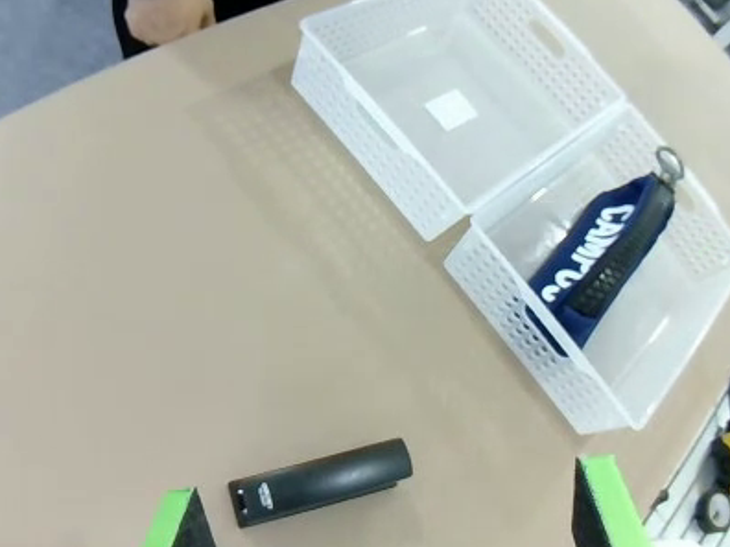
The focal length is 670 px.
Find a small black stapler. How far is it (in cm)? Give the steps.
Pixel: (319, 481)
Edge pixels: (234, 506), (410, 459)
Size in the image = sqrt((410 - 234)^2 + (506 - 459)^2) = 182 px
Real size: about 12.0 cm
Depth = focal length * real size / size in the image = 670 * 12.0 / 182 = 44.2 cm
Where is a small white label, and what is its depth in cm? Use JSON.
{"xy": [450, 113], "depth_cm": 63.8}
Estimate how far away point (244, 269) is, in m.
0.504
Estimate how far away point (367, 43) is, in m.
0.616
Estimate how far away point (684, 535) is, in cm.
70.0
